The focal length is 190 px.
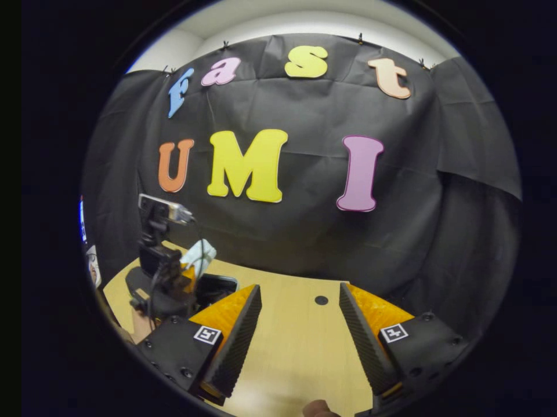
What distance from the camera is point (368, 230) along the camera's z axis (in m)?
0.691

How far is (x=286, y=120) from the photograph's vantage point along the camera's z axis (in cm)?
65.2

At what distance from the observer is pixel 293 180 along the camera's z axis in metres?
0.681

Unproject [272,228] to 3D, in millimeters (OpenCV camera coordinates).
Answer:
(-21, 87, 741)

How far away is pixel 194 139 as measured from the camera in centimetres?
78.4

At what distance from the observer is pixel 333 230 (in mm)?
707

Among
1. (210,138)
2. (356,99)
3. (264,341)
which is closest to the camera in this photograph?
(264,341)

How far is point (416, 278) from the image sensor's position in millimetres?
735

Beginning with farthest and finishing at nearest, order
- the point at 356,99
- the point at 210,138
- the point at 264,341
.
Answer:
1. the point at 210,138
2. the point at 356,99
3. the point at 264,341

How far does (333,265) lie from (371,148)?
559mm

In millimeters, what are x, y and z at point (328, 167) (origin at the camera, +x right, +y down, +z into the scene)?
(171, -167, 643)

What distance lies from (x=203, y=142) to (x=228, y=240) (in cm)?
51.7

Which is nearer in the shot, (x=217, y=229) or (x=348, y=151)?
(x=348, y=151)

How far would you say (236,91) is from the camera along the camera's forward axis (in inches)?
26.91

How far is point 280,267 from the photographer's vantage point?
809 mm

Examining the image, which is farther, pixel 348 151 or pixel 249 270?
pixel 249 270

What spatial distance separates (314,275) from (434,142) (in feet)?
2.941

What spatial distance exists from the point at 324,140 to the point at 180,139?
2.244 ft

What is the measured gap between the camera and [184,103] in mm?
769

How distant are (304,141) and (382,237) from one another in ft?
1.743

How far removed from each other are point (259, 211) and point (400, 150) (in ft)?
2.029

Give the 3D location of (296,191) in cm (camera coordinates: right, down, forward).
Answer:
(6.4, -7.2, 68.5)

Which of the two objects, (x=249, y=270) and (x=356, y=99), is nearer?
(x=356, y=99)
